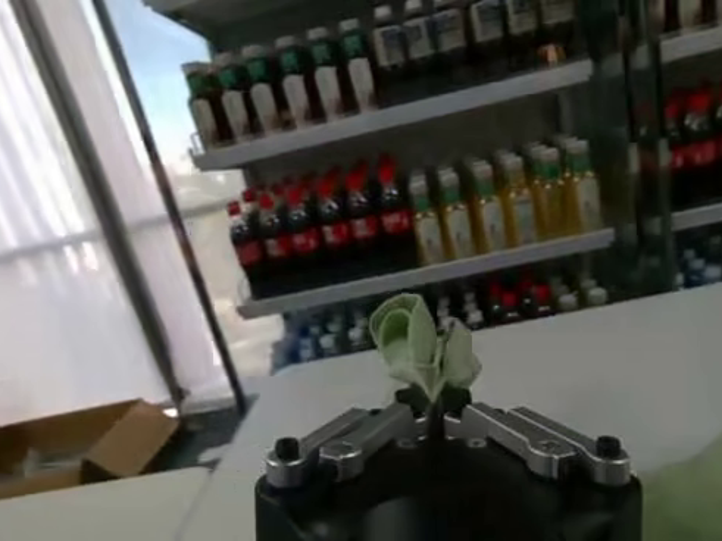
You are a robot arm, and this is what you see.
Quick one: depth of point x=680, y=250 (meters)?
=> The camera is 1.197 m from point x=680, y=250.
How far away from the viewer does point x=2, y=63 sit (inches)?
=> Roughly 70.8 in from the viewpoint.
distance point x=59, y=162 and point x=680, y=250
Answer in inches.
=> Best guess: 82.3 in.
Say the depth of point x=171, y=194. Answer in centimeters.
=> Maybe 105.2 cm.
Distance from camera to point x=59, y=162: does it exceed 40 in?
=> Yes
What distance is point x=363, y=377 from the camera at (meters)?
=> It's about 0.554 m away.
